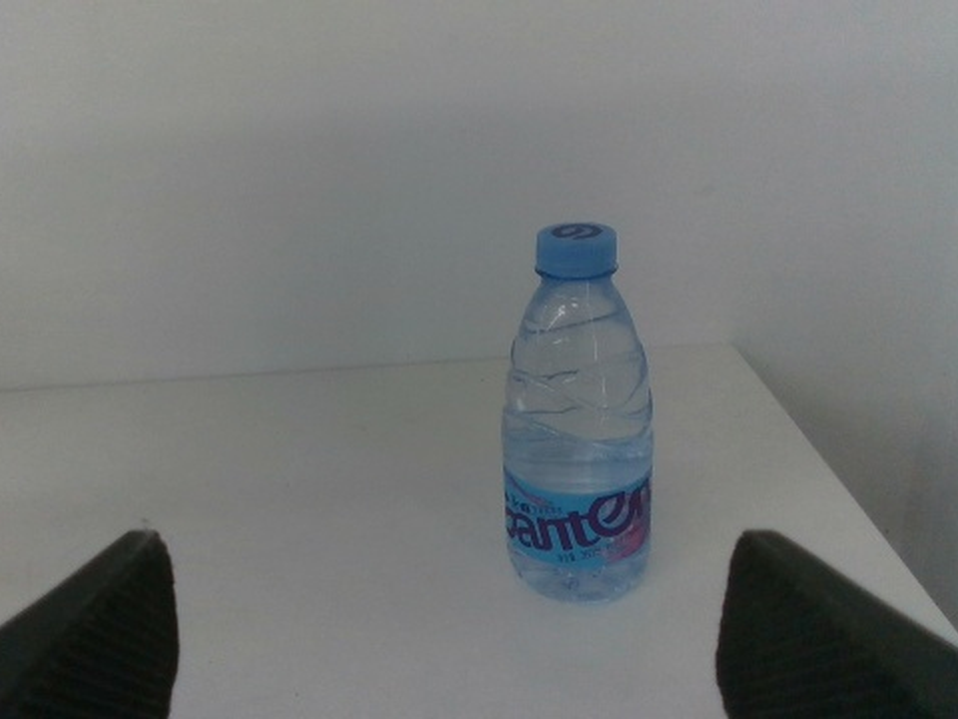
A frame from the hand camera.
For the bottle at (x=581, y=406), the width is 6.2 cm.
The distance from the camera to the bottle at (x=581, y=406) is 36.8 cm.
